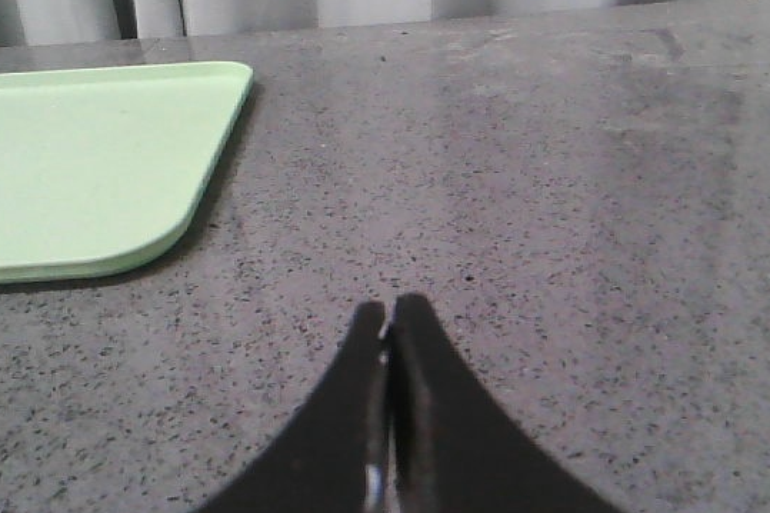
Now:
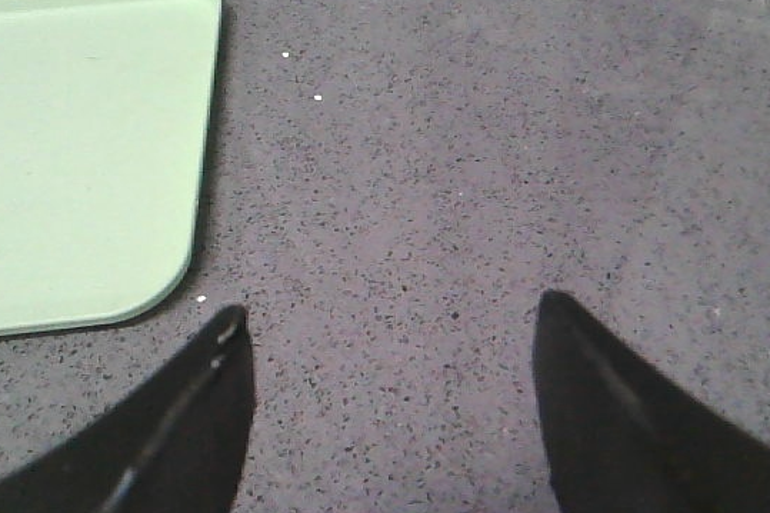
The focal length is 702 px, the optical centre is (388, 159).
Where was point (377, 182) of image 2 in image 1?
[391, 186]
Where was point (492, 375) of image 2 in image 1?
[511, 323]
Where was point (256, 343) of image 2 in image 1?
[245, 298]
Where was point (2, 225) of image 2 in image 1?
[0, 214]
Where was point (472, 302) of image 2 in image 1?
[488, 268]
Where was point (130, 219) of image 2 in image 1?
[131, 209]
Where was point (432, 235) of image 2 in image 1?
[446, 221]
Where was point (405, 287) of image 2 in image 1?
[414, 258]
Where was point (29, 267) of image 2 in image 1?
[17, 241]
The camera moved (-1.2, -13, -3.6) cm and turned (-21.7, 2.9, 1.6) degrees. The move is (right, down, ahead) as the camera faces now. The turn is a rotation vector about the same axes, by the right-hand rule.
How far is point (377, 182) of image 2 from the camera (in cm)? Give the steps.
In image 1: (391, 186)
Lens distortion: small
Without the rotation = (391, 186) rotated by (21.7, -2.9, -1.6) degrees = (351, -89)
Disparity in y = -89 − 182 = -271 px
Pixels from centre = -89 − 159 = -248 px
Depth = (focal length × move down − pixels from centre × move ahead) / disparity = (702 × (-13) − (-248) × (-3.6)) / (-271) = (-9126 − 892.8) / (-271) = -10018.8 / (-271) = 37.0 cm
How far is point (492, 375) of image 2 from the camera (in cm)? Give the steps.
In image 1: (511, 323)
Lens distortion: small
Without the rotation = (511, 323) rotated by (21.7, -2.9, -1.6) degrees = (473, 50)
Disparity in y = 50 − 375 = -325 px
Pixels from centre = 50 − 159 = -109 px
Depth = (focal length × move down − pixels from centre × move ahead) / disparity = (702 × (-13) − (-109) × (-3.6)) / (-325) = (-9126 − 392.4) / (-325) = -9518.4 / (-325) = 29.3 cm
